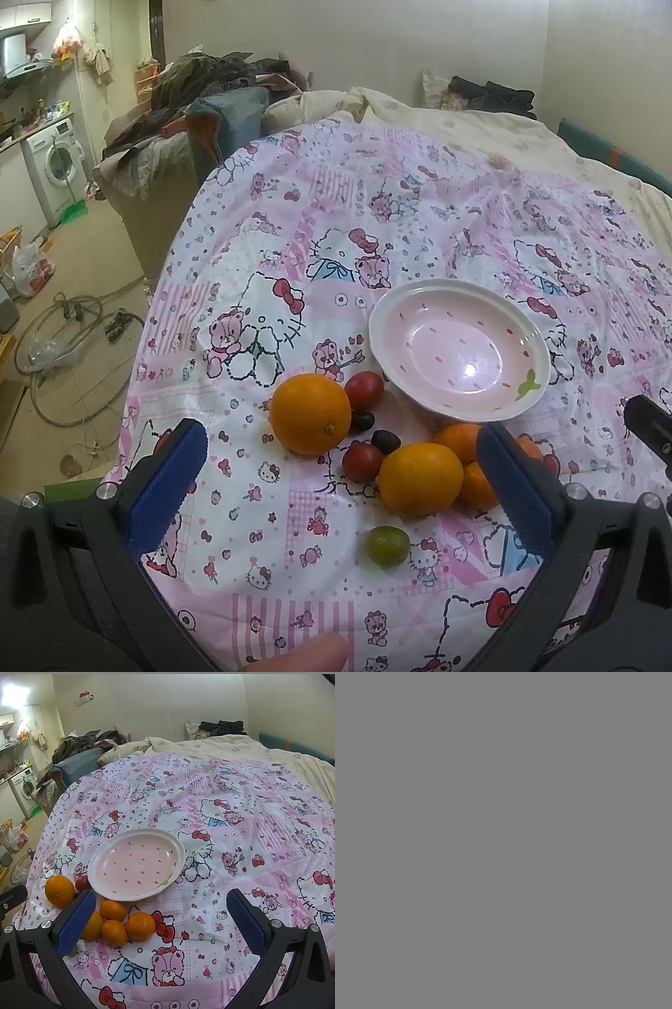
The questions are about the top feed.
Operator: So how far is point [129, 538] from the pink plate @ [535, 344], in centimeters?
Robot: 37.2
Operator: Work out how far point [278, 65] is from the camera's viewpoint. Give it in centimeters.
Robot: 95.4
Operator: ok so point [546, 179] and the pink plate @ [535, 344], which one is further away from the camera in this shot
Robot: point [546, 179]
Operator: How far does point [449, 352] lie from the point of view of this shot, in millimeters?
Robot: 326
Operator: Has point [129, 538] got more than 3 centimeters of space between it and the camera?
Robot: Yes.
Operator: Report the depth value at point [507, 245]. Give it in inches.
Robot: 18.3
